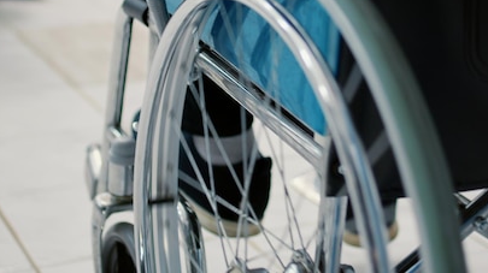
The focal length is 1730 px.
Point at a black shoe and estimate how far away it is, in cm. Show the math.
Position in the image: (224, 193)
Edge pixels: (178, 162), (262, 217)
Size in the image = √((262 − 178)² + (217 − 162)²) = 100 px
True size ≈ 19.1 cm
Depth = focal length × true size / size in the image = 1730 × 19.1 / 100 = 330.4 cm
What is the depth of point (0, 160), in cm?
418.5
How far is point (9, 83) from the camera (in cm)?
480.1
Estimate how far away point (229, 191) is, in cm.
336.6
